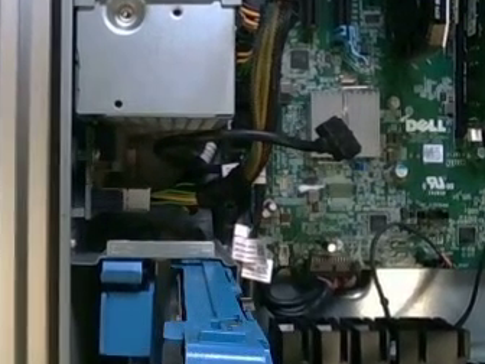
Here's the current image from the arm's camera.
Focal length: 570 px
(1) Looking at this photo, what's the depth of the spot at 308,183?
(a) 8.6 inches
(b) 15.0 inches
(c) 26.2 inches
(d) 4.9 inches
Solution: (b) 15.0 inches
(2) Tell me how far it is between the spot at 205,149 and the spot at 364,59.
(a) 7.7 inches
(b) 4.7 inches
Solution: (b) 4.7 inches
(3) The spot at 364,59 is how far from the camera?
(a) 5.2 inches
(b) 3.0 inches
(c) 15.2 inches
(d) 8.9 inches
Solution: (c) 15.2 inches
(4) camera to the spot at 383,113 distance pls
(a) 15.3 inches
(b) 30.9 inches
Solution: (a) 15.3 inches
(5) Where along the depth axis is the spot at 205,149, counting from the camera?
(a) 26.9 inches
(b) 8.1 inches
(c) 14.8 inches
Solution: (c) 14.8 inches
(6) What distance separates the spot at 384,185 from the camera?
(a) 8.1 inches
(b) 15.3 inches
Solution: (b) 15.3 inches
